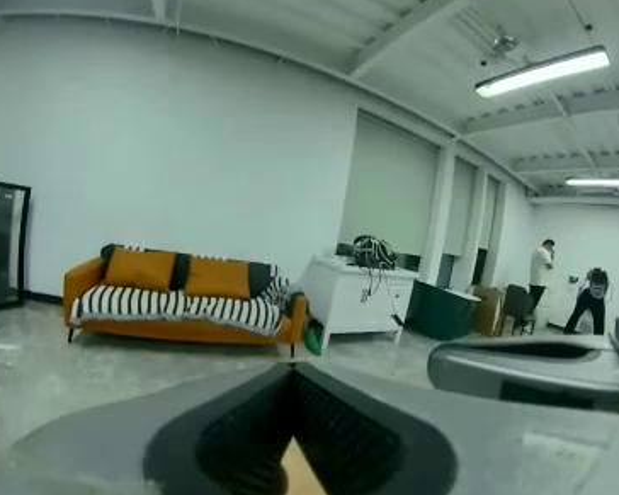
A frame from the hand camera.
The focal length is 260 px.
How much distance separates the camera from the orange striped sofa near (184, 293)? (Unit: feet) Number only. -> 5.8
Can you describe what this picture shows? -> A wide-angle view of a white-walled room with an orange sofa draped in a striped blanket, a white cabinet, and two people in the background on the right.
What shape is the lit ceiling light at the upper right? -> Long and narrow
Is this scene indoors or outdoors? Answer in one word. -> Indoors
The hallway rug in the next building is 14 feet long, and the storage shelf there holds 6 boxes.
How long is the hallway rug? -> The hallway rug is 14 feet long.
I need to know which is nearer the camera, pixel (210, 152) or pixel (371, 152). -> pixel (210, 152)
